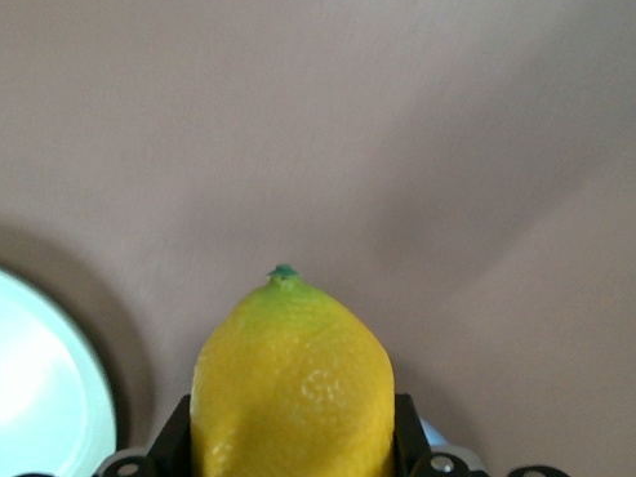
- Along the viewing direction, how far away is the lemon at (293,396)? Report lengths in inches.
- 4.6 inches
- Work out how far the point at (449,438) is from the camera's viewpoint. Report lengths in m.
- 0.290 metres
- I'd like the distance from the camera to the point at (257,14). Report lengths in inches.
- 9.5 inches
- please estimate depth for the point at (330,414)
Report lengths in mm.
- 116 millimetres
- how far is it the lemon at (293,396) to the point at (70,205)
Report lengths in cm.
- 20.6 centimetres
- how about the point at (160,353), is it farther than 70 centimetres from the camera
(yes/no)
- No
